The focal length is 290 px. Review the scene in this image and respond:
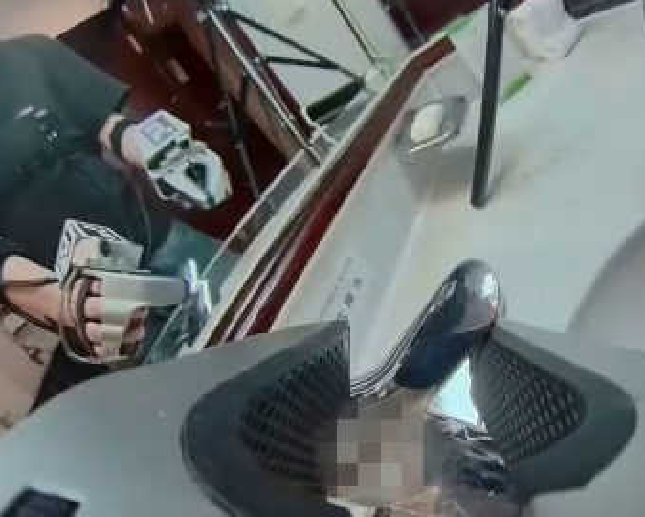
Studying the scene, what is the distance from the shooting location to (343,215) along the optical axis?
0.26 meters

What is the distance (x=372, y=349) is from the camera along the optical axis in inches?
10.60

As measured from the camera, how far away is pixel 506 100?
1.109 feet

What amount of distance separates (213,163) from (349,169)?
297 millimetres

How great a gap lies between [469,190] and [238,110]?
0.58 meters

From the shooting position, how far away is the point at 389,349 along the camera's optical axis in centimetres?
25.7

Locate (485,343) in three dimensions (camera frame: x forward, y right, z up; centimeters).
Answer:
(9.7, 5.7, -3.5)

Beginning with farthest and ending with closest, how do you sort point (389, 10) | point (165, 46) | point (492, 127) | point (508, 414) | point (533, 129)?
point (165, 46)
point (389, 10)
point (533, 129)
point (492, 127)
point (508, 414)

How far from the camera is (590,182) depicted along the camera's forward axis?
0.602 ft

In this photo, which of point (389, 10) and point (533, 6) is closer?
point (533, 6)

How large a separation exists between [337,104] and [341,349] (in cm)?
90.2

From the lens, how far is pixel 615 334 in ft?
0.42

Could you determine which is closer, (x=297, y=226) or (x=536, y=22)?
(x=297, y=226)

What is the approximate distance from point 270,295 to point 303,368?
125mm

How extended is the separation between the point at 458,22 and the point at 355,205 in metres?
0.37

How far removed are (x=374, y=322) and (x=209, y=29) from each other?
1.934 feet

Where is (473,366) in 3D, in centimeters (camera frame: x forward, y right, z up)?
(10.5, 5.6, -4.6)

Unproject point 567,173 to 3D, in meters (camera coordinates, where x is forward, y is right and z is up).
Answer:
(0.208, 0.238, 0.072)

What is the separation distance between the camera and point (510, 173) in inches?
10.41

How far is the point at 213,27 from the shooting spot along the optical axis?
44.0 cm

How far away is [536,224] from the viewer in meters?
0.21

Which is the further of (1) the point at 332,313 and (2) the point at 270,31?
(2) the point at 270,31

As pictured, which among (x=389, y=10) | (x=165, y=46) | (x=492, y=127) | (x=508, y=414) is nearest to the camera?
(x=508, y=414)
